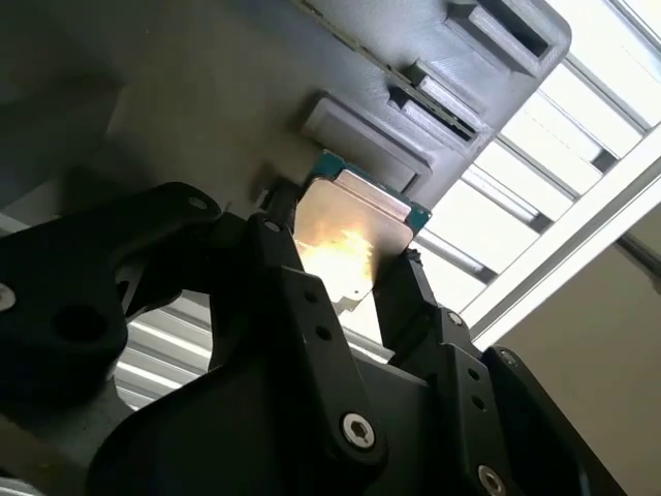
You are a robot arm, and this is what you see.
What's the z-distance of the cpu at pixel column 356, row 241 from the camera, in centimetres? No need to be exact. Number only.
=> 14
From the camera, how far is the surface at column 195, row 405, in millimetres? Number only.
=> 62
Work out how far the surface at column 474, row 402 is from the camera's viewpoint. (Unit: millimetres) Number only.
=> 85
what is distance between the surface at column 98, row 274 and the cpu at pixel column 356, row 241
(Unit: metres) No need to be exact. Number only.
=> 0.09
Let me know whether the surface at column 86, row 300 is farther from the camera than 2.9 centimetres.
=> yep
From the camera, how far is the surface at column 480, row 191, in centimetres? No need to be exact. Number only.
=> 20
